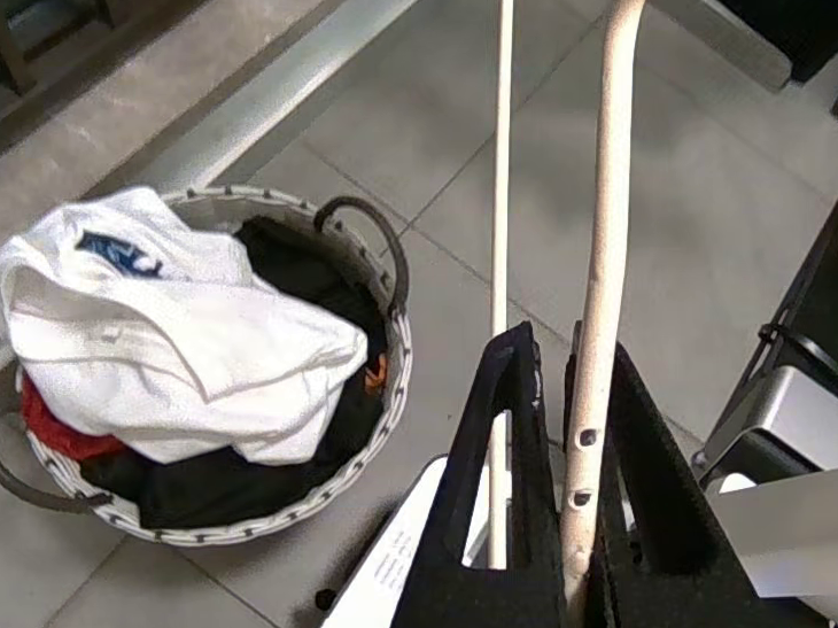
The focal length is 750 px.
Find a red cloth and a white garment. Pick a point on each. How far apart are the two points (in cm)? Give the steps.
Red cloth: at (78, 446), depth ≈ 67.2 cm
White garment: at (180, 359), depth ≈ 62.3 cm
Gap across the image ≈ 13.7 cm
Depth gap = 67.2 - 62.3 = 4.9 cm
Total distance = √(gap across the image² + depth gap²) = √(13.7² + 4.9²) = 14.5 cm
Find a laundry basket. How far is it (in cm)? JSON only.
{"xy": [216, 210], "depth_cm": 77.6}
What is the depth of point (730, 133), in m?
1.418
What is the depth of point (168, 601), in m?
0.935
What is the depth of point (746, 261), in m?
1.343
